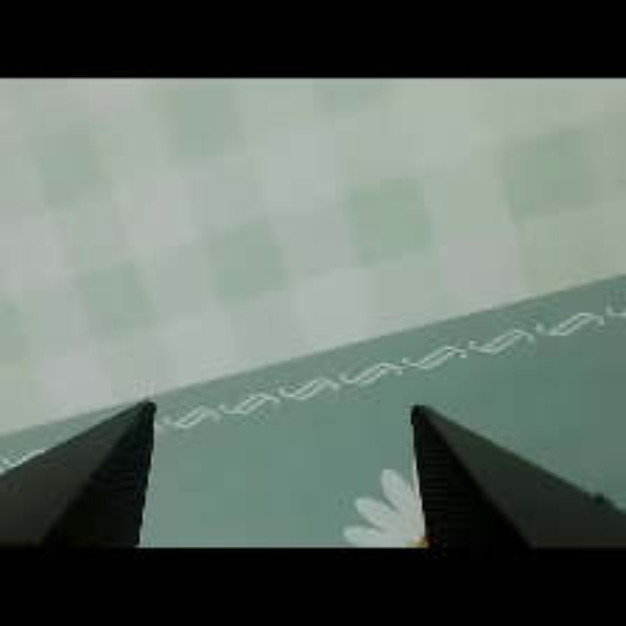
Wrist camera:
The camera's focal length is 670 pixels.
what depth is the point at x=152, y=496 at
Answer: around 0.388 m
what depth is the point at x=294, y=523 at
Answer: around 0.379 m
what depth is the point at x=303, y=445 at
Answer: around 0.372 m
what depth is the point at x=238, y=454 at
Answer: around 0.378 m
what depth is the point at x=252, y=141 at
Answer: around 0.345 m
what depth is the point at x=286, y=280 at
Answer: around 0.356 m
